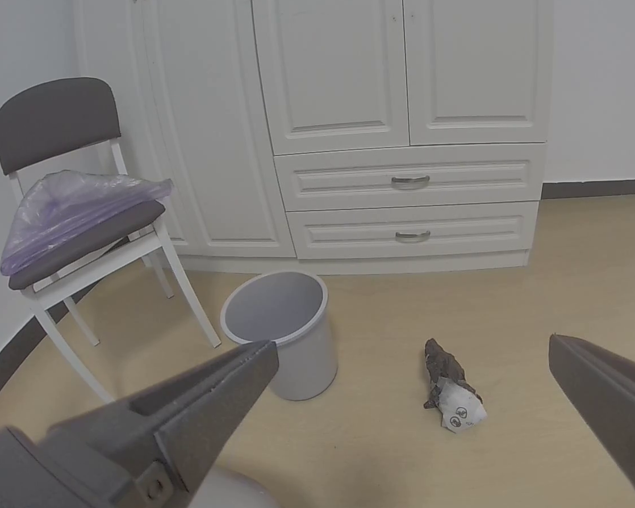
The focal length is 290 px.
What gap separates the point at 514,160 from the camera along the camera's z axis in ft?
2.15

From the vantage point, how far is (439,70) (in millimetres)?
593

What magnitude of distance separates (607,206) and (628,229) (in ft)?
0.76

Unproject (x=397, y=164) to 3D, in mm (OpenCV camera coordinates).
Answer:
(216, -246, 765)

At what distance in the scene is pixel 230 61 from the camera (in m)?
0.73

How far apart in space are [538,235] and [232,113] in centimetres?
120.2

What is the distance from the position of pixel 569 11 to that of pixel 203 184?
5.417ft

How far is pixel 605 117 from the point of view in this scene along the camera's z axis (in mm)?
848

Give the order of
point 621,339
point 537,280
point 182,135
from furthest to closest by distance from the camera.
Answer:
point 182,135 → point 537,280 → point 621,339

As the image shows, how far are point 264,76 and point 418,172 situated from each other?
50.7 centimetres

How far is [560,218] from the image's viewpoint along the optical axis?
39.87 inches

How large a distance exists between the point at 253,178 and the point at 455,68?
2.206 ft

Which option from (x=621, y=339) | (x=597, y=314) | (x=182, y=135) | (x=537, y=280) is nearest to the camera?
(x=621, y=339)

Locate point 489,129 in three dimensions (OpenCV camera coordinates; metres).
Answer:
(0.442, -0.324, 0.633)

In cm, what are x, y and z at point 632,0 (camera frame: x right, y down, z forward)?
(133.3, -110.4, 48.2)

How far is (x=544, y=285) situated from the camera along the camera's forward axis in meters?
0.76

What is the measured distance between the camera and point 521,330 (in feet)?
2.19

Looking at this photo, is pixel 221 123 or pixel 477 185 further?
pixel 221 123

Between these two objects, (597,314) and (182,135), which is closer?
(597,314)

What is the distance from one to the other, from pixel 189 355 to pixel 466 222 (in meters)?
0.92

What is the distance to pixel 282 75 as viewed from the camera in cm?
71.6

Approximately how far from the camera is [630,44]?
1.978ft

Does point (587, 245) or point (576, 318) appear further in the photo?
point (587, 245)
